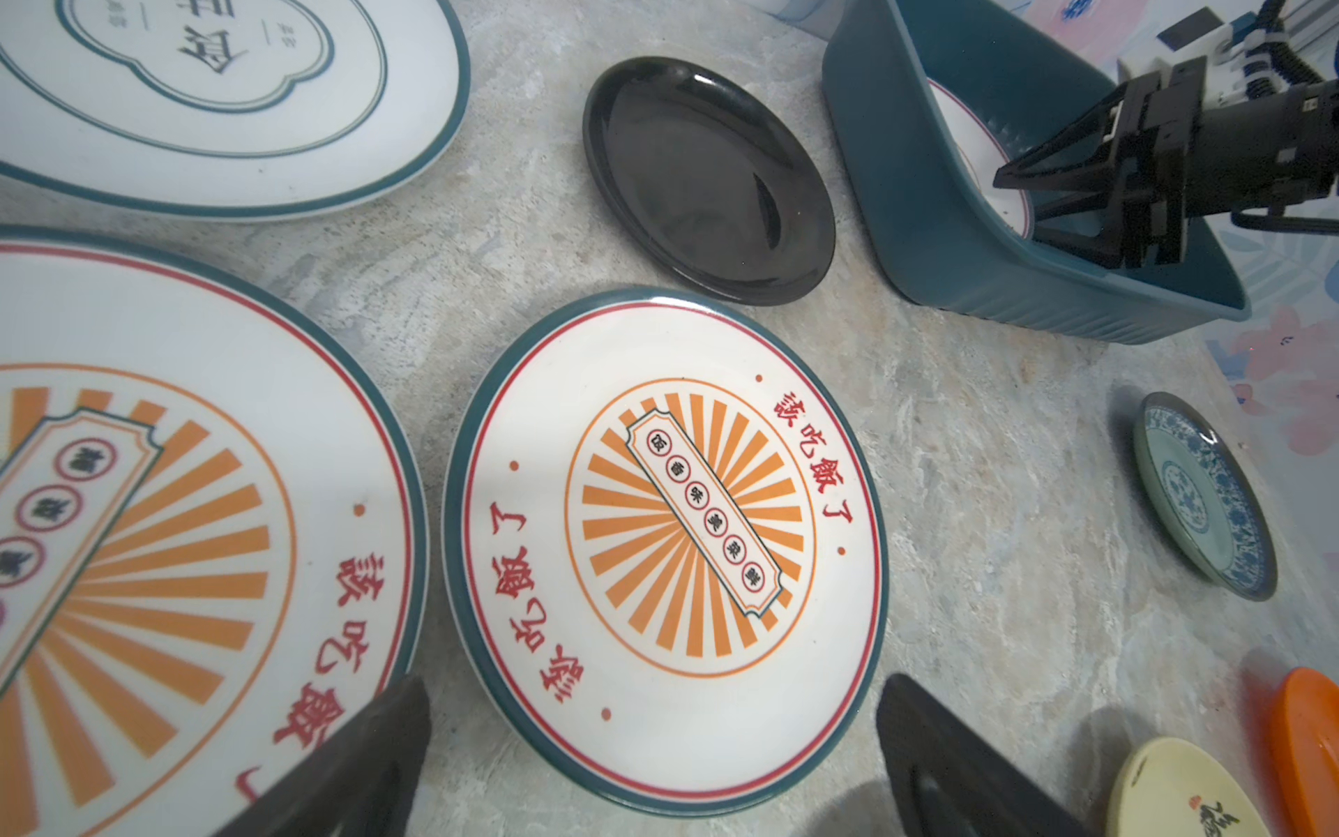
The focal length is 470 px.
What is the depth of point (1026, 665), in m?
0.240
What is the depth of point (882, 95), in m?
0.287
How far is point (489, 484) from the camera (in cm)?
15.6
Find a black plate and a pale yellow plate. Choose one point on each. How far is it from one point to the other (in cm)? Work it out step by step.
Black plate: pixel (708, 181), depth ≈ 26.3 cm
Pale yellow plate: pixel (1174, 794), depth ≈ 25.0 cm
Offset in the image plane ≈ 40.0 cm
Depth offset = 26.3 − 25.0 = 1.3 cm
Total distance = √(offset in the image plane² + depth offset²) = √(40.0² + 1.3²) = 40.0 cm
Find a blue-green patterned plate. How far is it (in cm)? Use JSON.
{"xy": [1197, 486], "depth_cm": 37.5}
